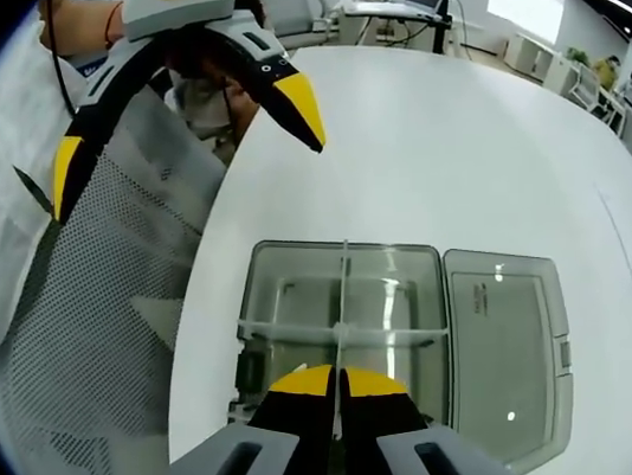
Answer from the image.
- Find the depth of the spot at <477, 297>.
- The spot at <477, 297> sits about 0.139 m away.
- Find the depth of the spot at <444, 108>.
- The spot at <444, 108> sits about 0.314 m away.
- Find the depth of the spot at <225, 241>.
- The spot at <225, 241> sits about 0.222 m away.
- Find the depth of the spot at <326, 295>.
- The spot at <326, 295> sits about 0.182 m away.
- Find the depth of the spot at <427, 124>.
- The spot at <427, 124> sits about 0.288 m away.
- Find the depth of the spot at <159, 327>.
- The spot at <159, 327> sits about 0.183 m away.
